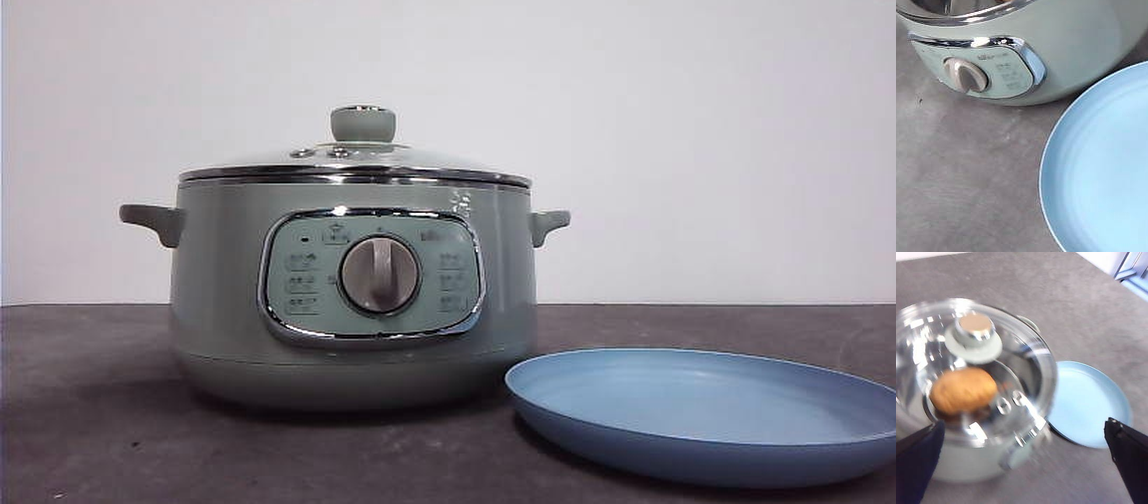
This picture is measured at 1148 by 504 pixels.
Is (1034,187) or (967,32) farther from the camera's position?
(1034,187)

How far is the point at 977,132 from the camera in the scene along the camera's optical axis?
1.491ft

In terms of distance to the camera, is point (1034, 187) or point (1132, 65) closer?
point (1034, 187)

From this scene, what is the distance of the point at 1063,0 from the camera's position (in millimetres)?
331

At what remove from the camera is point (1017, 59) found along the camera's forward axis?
1.152 feet

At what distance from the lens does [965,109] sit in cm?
47.5

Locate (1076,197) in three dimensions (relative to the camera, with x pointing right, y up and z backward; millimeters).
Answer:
(46, -60, -374)

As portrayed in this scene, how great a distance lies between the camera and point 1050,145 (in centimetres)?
39.0

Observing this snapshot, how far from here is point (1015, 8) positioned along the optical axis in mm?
326

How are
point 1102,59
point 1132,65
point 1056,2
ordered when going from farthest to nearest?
1. point 1132,65
2. point 1102,59
3. point 1056,2

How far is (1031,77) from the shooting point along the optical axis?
0.37 m

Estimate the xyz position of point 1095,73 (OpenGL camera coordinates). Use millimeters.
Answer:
(64, 46, -394)

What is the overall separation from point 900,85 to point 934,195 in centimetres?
15.9

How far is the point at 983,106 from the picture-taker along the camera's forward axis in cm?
46.9

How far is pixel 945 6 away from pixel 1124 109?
0.681ft

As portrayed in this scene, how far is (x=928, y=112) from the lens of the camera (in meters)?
0.49

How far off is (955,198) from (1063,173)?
111mm

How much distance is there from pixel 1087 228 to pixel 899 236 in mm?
187

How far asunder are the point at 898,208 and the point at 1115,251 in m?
0.22

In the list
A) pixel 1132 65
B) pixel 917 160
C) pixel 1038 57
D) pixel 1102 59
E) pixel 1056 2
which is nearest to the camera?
pixel 1056 2

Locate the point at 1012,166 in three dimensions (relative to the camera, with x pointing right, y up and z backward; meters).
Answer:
(-0.008, -0.038, -0.419)

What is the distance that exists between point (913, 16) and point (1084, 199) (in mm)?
202

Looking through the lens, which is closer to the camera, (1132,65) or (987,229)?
(987,229)
